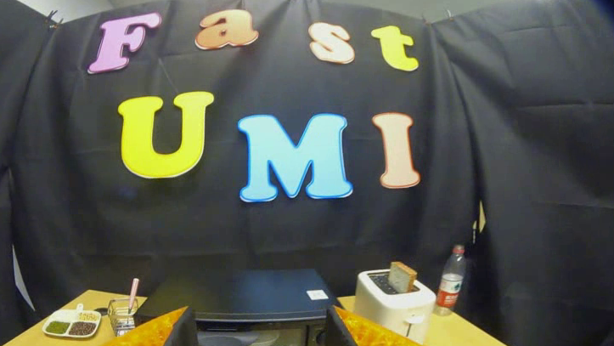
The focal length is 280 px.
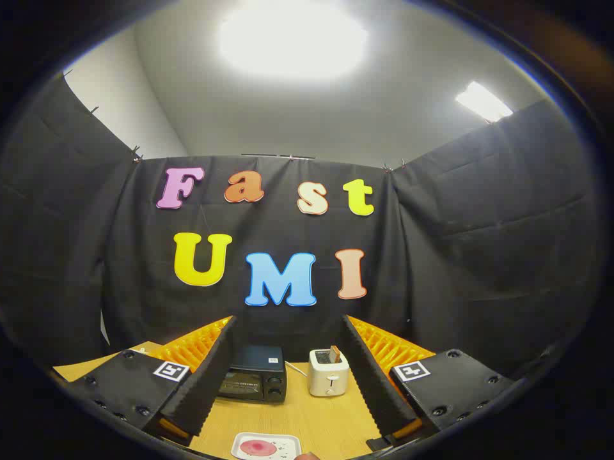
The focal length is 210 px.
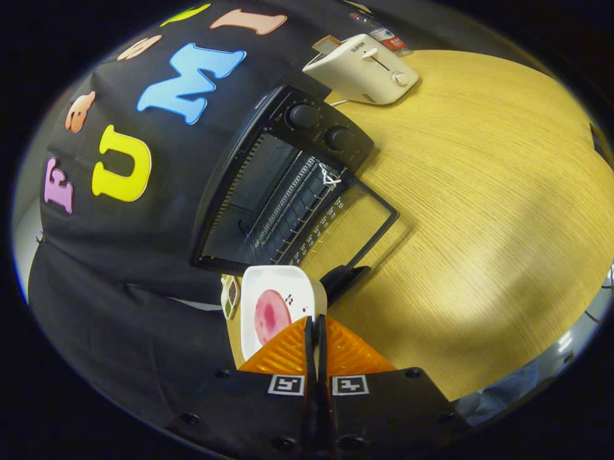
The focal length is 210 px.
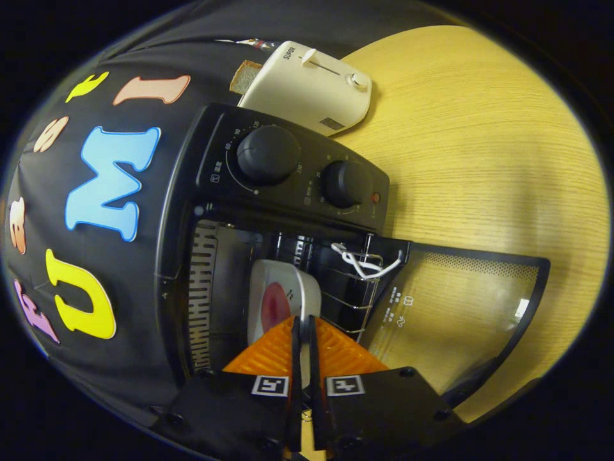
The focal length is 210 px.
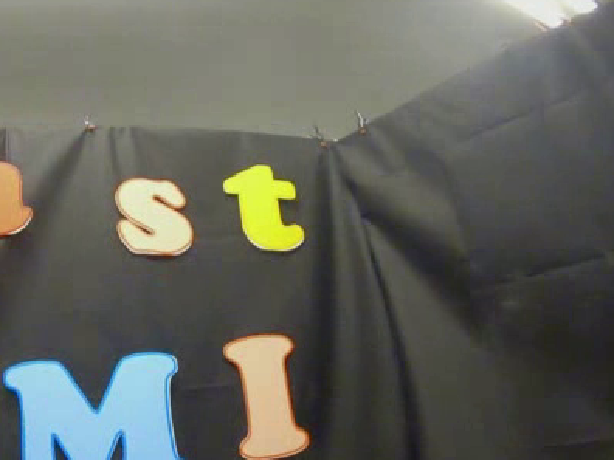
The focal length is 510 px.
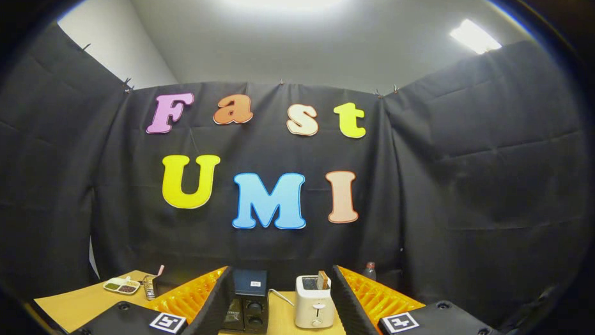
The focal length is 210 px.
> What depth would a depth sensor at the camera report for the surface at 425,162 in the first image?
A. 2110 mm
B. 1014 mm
B
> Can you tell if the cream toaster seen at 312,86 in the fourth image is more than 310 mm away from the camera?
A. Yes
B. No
B
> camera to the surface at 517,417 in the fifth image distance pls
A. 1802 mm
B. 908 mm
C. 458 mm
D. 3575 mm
B
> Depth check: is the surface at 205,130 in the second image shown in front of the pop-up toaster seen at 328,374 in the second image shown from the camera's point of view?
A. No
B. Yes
A
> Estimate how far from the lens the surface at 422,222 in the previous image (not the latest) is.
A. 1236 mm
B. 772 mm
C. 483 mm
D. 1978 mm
A
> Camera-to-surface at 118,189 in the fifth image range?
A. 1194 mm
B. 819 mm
A
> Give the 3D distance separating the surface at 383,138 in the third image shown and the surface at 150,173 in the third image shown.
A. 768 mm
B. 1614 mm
A
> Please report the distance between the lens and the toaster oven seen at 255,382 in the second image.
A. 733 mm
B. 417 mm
B
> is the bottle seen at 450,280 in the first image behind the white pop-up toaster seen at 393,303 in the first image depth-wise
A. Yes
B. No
A
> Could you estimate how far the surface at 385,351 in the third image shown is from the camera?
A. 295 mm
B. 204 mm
B
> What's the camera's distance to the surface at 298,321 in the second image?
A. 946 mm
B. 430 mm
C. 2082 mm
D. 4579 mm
A
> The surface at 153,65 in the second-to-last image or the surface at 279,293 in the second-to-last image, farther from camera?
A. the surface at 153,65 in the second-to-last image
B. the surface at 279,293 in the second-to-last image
A
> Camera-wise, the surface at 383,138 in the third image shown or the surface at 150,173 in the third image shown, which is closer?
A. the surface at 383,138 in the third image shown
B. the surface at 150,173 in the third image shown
A
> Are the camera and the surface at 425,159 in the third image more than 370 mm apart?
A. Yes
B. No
B
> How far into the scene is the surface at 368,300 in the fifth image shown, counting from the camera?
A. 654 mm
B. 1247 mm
B
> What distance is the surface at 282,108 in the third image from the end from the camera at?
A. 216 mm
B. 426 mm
A
